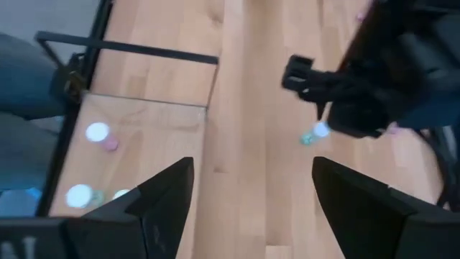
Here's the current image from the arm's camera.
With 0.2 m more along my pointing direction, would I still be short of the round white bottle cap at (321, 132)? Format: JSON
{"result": true}

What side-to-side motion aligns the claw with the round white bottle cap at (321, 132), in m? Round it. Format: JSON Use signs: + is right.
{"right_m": 0.15}

